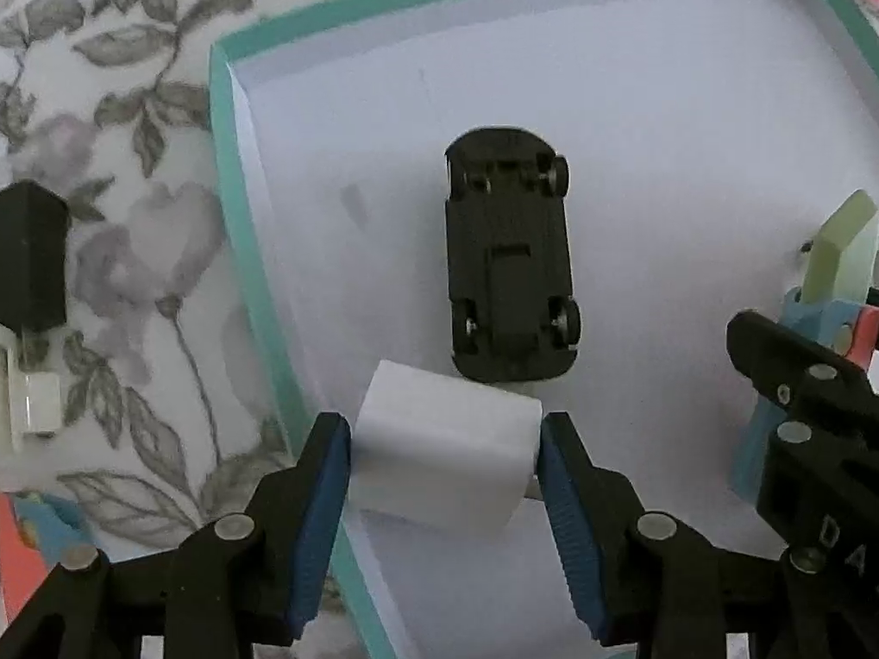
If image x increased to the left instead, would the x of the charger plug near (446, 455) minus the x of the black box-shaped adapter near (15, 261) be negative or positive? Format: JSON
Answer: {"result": "negative"}
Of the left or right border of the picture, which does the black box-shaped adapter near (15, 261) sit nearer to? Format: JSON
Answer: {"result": "left"}
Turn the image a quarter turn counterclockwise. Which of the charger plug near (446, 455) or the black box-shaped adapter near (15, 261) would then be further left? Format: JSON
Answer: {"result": "the black box-shaped adapter"}
